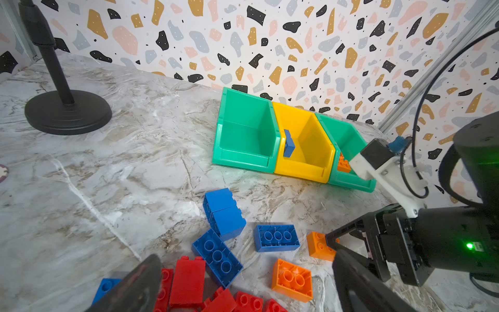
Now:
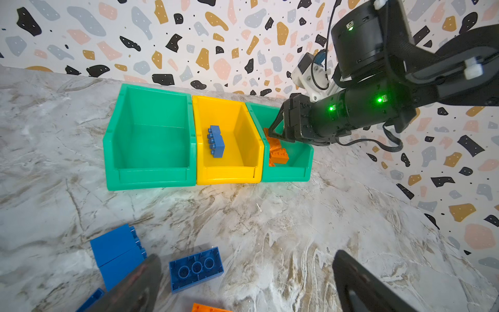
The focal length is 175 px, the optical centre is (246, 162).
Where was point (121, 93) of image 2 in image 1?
[224, 93]
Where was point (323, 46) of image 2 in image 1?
[389, 71]
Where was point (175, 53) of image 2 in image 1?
[254, 68]
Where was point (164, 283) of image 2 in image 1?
[249, 243]
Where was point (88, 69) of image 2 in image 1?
[188, 77]
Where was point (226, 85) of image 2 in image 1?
[289, 99]
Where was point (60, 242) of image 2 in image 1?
[179, 192]
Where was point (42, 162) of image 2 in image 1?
[165, 136]
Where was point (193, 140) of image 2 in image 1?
[278, 134]
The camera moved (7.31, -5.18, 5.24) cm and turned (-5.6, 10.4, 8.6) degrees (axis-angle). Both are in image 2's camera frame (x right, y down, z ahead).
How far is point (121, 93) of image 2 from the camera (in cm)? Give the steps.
In image 1: (224, 93)
Lens distortion: small
With the camera's turn undone = (224, 93) rotated by (5.6, -10.4, -8.6) degrees = (176, 76)
Parallax in x = 176 - 121 = 55 px
Pixels from centre = 176 - 246 = -70 px
Depth = (focal length · move right - pixels from centre · move ahead) / parallax = (175 · 7.31 - (-70) · 5.24) / 55 = (1279.25 - (-366.8)) / 55 = 1646.05 / 55 = 29.9 cm
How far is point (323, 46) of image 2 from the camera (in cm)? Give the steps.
In image 1: (389, 71)
Lens distortion: small, but non-square pixels can throw off triangulation
Depth ≈ 63.0 cm
